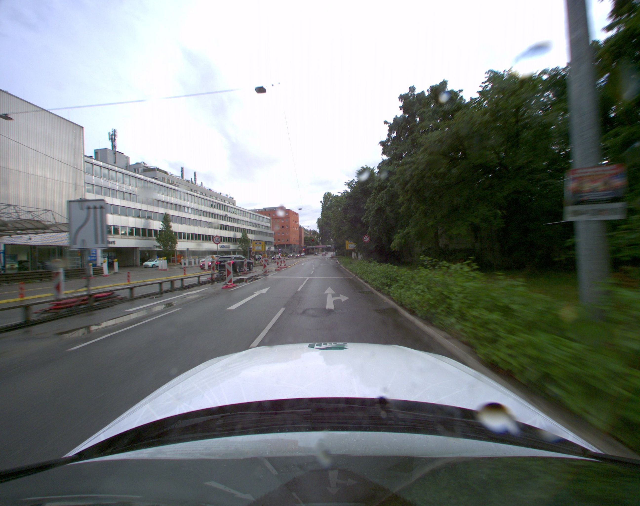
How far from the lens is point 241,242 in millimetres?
75386

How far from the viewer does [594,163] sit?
3.81 meters

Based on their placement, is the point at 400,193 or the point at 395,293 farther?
the point at 400,193

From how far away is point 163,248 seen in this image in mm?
45273

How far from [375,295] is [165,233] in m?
49.3

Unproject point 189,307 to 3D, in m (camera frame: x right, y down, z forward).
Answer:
(-4.08, 1.66, 7.22)

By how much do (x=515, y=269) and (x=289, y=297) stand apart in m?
11.7

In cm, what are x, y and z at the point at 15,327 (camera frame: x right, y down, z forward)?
(-713, 174, 553)

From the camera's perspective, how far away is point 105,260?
23287 mm

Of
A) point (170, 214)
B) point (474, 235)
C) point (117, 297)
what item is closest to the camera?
point (117, 297)

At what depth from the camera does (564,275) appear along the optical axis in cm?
852

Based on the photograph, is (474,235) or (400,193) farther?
(474,235)

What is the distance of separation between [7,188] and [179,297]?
1283 inches

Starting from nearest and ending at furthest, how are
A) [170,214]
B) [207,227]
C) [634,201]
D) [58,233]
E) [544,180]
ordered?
[634,201] → [544,180] → [58,233] → [170,214] → [207,227]

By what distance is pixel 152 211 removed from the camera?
47834 mm

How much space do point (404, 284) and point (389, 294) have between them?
46.6 inches

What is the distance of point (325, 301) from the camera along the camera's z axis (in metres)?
7.96

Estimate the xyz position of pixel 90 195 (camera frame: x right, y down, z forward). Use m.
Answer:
(-36.46, -8.66, 37.35)

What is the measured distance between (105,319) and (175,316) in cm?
190

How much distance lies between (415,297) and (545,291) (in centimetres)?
389

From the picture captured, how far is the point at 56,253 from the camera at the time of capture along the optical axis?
94.8ft

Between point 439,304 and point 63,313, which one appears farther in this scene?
point 63,313

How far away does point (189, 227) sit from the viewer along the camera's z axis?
57147mm
